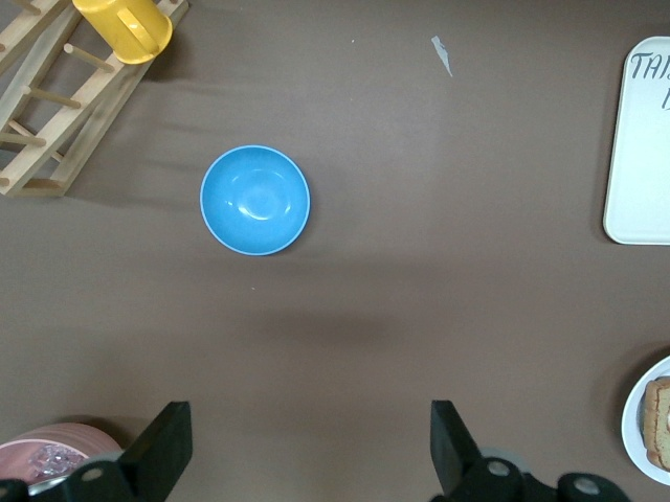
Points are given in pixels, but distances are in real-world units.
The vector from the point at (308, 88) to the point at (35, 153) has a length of 0.33 meters.
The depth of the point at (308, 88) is 0.52 meters.
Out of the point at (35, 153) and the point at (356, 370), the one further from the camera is the point at (356, 370).
